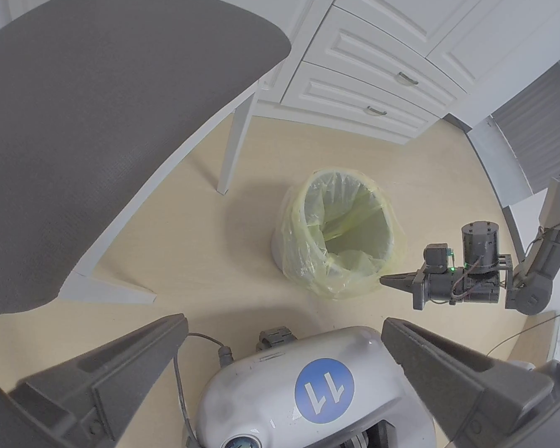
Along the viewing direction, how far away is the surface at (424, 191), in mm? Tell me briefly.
The surface at (424, 191) appears at a camera distance of 1002 millimeters.
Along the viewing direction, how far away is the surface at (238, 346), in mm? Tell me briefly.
The surface at (238, 346) appears at a camera distance of 474 millimeters.
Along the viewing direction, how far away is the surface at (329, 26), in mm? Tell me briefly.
The surface at (329, 26) appears at a camera distance of 430 millimeters.
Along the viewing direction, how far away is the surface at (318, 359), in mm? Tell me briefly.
The surface at (318, 359) appears at a camera distance of 290 millimeters.
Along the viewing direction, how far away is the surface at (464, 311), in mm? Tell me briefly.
The surface at (464, 311) appears at a camera distance of 834 millimeters.
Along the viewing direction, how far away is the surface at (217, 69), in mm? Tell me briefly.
The surface at (217, 69) appears at a camera distance of 150 millimeters.
